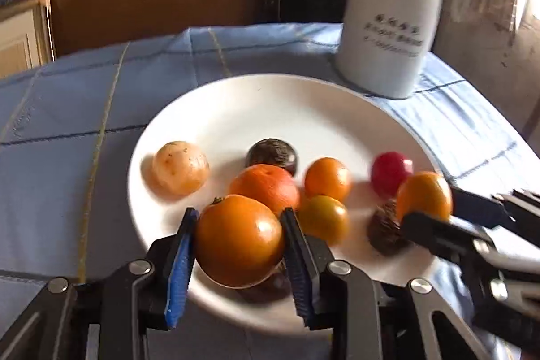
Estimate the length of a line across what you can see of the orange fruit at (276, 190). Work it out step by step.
Actual size: about 4.3 cm
Endpoints: (239, 173), (299, 201)
Size in the image = sqrt((299 - 239)^2 + (201 - 173)^2) = 66 px
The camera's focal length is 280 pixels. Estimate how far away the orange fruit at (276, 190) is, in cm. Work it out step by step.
Depth = focal length * actual size / size in the image = 280 * 4.3 / 66 = 18.2 cm
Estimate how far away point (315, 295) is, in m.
0.071
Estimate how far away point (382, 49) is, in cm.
31.1
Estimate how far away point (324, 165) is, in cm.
19.3
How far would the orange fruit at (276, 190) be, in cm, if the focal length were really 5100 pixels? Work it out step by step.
Depth = focal length * actual size / size in the image = 5100 * 4.3 / 66 = 332.3 cm
